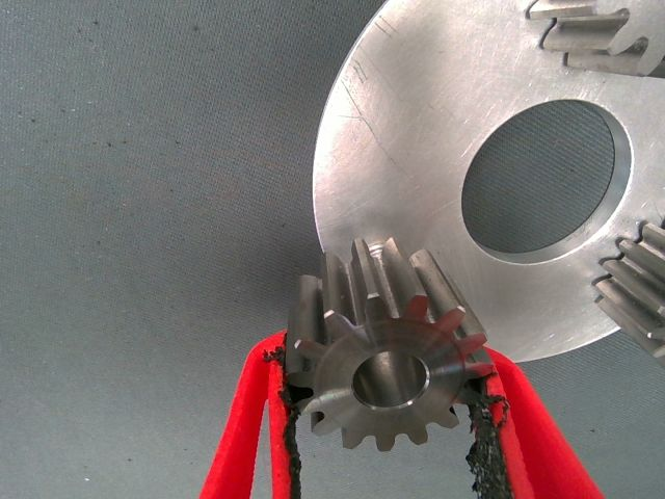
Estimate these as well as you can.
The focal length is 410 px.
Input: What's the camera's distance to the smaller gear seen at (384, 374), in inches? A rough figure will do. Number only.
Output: 3
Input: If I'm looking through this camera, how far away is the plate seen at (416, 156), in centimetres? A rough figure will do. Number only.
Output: 12
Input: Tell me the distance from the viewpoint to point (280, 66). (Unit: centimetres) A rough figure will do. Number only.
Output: 11
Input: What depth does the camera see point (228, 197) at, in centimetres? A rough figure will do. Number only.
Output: 13
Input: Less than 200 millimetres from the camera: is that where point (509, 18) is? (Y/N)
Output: Y.
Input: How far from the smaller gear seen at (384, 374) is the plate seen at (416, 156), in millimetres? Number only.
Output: 64
